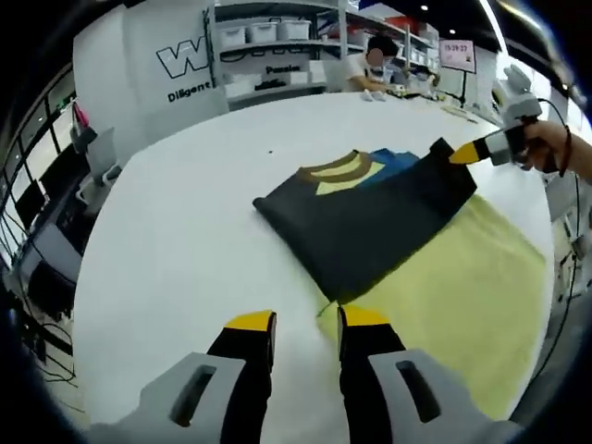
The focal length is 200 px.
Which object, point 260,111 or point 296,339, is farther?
point 260,111

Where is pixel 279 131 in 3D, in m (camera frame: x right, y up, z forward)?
(-0.054, 0.234, 0.469)

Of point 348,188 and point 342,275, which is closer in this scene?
point 342,275

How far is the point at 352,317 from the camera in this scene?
0.09 meters

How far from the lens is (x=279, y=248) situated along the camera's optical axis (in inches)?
8.13

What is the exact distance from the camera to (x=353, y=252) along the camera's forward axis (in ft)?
0.62

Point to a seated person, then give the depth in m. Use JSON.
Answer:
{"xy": [370, 67], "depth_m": 1.035}

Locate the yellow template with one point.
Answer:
(462, 305)

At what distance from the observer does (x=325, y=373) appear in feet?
0.38

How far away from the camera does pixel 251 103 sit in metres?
2.00

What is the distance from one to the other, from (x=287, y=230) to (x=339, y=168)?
15.6 centimetres

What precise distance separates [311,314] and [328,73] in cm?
253.0

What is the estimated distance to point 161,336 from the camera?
134mm

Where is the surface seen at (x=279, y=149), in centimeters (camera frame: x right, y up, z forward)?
(-4.3, 15.0, 38.3)

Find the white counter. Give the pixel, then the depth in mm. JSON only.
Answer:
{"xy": [185, 231], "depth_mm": 235}

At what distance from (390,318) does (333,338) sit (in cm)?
5.2

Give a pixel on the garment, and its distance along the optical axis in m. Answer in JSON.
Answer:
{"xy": [370, 222], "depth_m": 0.215}

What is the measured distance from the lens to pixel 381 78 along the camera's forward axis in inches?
42.15

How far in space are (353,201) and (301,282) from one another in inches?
4.92

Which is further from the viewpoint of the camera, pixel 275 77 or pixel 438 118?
pixel 275 77

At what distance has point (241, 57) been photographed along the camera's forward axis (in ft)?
5.65
